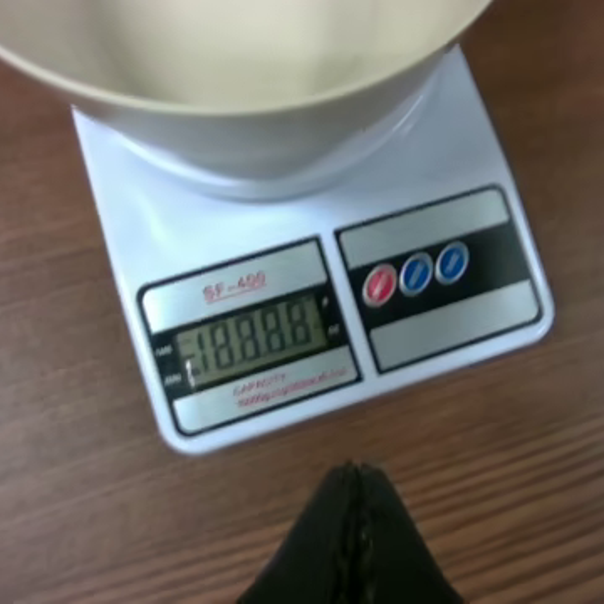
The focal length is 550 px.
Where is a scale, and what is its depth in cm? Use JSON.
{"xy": [312, 299], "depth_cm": 19.7}
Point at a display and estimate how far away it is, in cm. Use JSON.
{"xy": [274, 333], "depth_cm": 19.4}
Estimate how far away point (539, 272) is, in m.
0.21
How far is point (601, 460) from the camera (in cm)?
21.5
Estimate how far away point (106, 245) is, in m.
0.21
